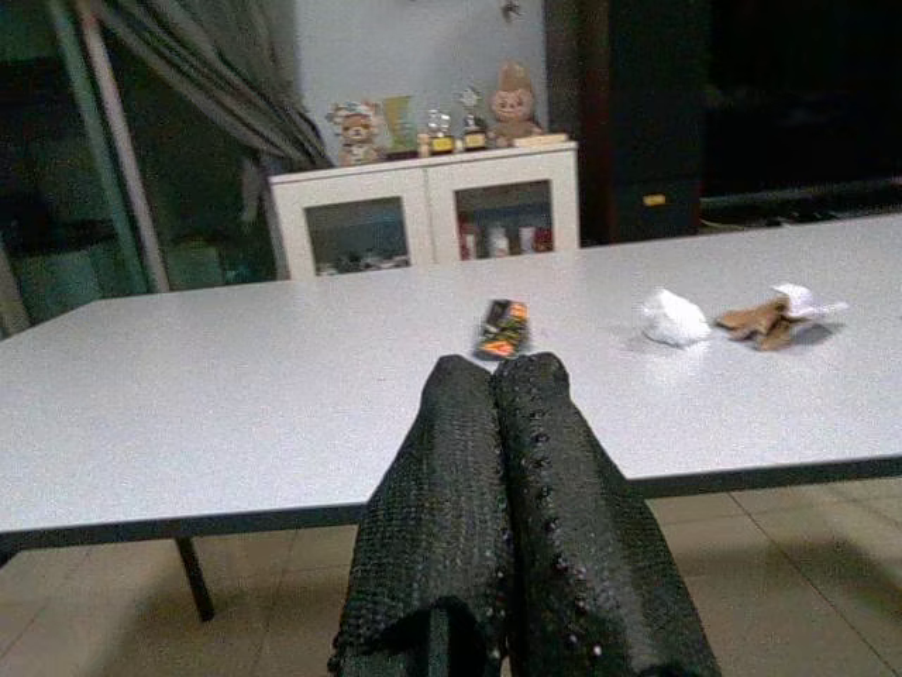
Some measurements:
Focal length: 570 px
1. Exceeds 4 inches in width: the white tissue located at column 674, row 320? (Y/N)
N
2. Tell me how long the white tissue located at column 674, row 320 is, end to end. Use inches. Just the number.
2.7
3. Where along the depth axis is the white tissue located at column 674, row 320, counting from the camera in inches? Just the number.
21.3
